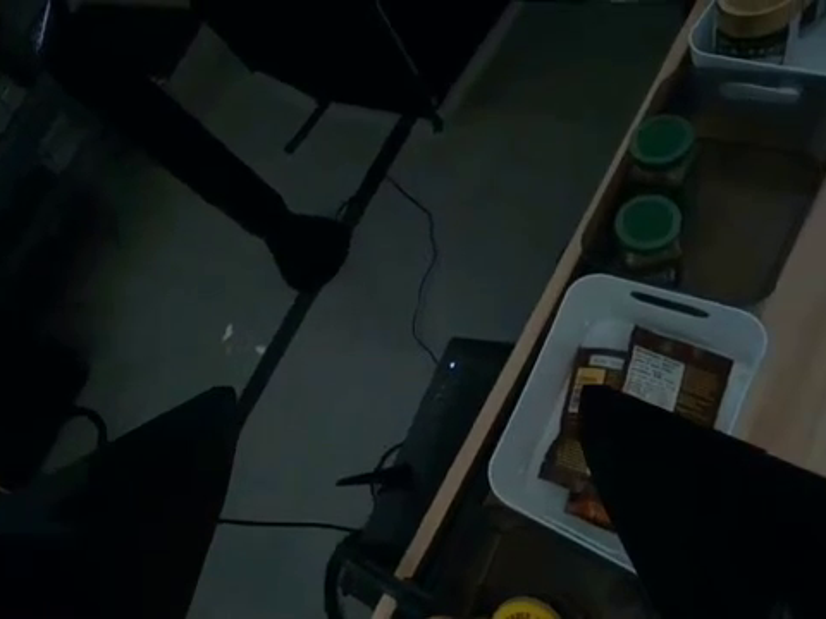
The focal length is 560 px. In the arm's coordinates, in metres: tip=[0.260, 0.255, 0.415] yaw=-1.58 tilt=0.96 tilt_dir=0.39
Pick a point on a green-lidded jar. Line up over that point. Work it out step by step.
Green-lidded jar: at (647, 217)
Where the gripper would land: (644, 567)
Gap right in the picture: about 0.065 m
Gap up in the picture: about 0.226 m
Picture right, in the arm's axes = (cos(yaw), sin(yaw)) = (cos(-1.58), sin(-1.58)) = (-0.009, -1.000)
Picture up, in the arm's axes = (-sin(yaw), cos(yaw)) = (1.000, -0.009)
Move = gap right * picture right + gap up * picture up = 0.065 * (-0.009, -1.000) + 0.226 * (1.000, -0.009) = (0.225, -0.067) m
New position = tip + move = (0.260, 0.255) + (0.225, -0.067) = (0.485, 0.188) m
Distance to move = sqrt(0.225^2 + (-0.067)^2) = 0.235 m
Lined up before the move (within 0.02 m)? 0.235 >= 0.02, so no
